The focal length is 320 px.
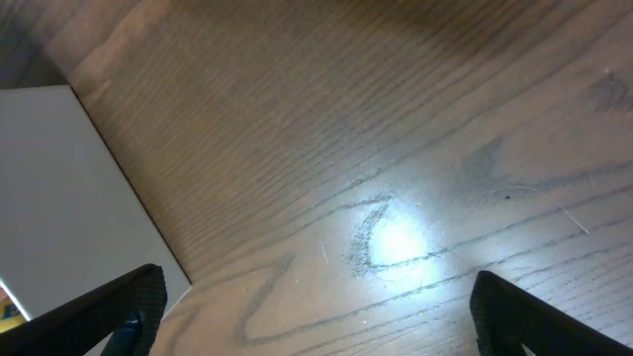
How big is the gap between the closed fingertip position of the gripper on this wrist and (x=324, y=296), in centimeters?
16.3

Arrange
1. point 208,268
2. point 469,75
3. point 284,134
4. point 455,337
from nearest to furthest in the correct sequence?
point 469,75, point 284,134, point 455,337, point 208,268

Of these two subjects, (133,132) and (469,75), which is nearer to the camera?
(469,75)

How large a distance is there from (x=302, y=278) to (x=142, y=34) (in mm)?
205

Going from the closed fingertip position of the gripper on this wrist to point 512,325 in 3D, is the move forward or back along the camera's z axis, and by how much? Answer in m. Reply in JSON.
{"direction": "back", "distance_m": 0.020}

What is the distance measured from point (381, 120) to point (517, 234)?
111 millimetres

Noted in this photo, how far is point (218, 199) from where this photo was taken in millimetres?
240

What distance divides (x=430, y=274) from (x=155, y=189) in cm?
21.4

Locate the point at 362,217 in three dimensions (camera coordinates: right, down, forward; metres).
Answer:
(0.033, 0.027, 0.218)

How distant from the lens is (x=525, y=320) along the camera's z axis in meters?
0.07

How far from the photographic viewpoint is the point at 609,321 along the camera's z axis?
0.20m

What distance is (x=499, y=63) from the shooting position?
0.556ft

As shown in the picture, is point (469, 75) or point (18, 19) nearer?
point (469, 75)

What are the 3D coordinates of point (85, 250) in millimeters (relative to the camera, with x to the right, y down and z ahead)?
(-147, 48, 205)

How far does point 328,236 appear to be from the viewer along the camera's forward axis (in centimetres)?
22.9

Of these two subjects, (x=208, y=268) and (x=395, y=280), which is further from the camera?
(x=208, y=268)

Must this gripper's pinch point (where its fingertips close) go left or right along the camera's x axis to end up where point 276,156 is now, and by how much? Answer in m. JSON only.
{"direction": "left", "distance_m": 0.025}

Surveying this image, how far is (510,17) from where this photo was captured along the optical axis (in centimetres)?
16.2

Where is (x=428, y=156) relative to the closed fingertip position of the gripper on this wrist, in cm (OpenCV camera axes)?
(7.0, -4.7, 10.0)

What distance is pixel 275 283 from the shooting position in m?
0.26

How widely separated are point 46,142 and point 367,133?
20.8cm

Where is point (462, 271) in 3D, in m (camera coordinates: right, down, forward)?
(0.100, 0.064, 0.214)

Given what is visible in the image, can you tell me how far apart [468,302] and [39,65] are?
1.169 feet

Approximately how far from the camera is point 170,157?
23.8 centimetres

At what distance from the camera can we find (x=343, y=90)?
193mm

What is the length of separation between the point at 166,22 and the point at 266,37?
0.07m

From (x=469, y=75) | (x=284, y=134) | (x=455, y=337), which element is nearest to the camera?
(x=469, y=75)
